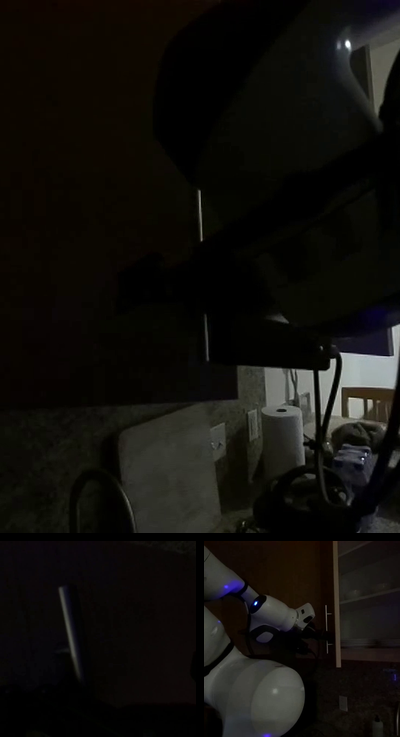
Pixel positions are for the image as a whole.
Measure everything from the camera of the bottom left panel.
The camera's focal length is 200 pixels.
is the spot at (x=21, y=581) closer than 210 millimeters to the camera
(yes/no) yes
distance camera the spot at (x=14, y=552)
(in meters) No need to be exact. 0.14 meters
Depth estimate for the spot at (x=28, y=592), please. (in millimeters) 144 millimeters
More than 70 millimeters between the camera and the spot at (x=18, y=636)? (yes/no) yes
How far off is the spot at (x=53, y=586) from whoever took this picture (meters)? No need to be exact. 0.15 meters
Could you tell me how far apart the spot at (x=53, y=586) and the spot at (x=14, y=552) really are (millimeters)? 35 millimeters
